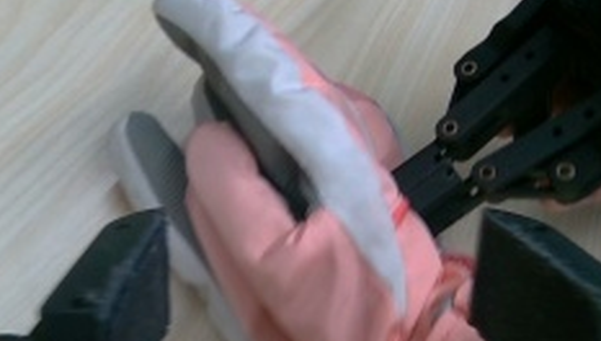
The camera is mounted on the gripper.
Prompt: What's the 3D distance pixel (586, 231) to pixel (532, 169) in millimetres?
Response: 125

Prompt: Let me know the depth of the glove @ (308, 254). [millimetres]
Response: 157

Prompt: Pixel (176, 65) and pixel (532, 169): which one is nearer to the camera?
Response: pixel (532, 169)

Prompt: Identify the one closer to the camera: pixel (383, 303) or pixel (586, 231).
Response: pixel (383, 303)

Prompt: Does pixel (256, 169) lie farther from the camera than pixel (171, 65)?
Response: No

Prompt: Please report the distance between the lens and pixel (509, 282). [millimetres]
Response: 92

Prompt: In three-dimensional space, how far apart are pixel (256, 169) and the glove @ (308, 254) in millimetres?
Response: 33

